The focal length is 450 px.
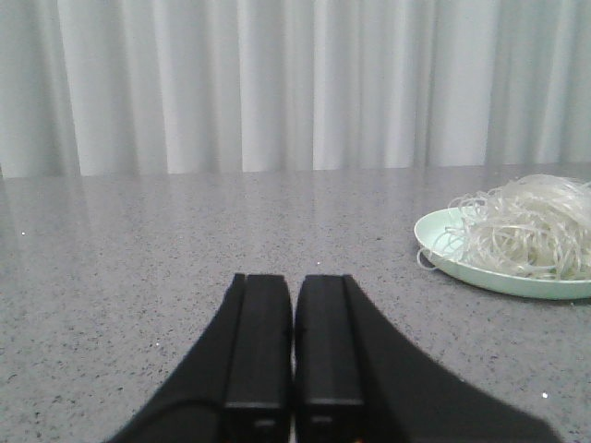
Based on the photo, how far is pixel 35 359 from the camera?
294 mm

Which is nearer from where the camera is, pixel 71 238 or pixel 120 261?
pixel 120 261

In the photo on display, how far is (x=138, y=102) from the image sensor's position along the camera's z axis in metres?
0.781

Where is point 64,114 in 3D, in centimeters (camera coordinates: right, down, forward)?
(-40.6, -15.1, 80.0)

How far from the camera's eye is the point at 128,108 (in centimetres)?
78.9

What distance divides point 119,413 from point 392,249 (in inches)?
11.26

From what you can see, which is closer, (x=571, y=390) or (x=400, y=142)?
(x=571, y=390)

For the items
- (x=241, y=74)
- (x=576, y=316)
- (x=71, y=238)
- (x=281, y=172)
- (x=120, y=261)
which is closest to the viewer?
(x=576, y=316)

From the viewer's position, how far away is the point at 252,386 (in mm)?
76

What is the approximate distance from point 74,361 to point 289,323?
9.88 inches

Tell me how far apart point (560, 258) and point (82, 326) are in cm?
35.2

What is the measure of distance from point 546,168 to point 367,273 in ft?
1.739

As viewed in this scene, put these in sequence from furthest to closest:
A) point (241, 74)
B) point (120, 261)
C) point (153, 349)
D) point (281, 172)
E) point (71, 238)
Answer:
point (281, 172) → point (241, 74) → point (71, 238) → point (120, 261) → point (153, 349)

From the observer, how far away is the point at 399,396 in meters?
0.069

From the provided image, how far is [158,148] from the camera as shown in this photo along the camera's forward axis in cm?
80.2

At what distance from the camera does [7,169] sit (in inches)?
31.25

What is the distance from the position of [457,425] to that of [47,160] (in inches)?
35.18

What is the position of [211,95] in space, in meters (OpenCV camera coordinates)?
(-0.147, -0.182, 0.783)

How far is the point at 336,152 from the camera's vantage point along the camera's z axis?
0.801 meters

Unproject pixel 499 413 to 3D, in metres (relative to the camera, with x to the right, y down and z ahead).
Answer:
(0.029, 0.031, 0.065)

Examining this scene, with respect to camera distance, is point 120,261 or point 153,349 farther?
point 120,261

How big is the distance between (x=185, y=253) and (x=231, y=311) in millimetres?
374

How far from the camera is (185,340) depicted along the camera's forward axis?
1.013 ft
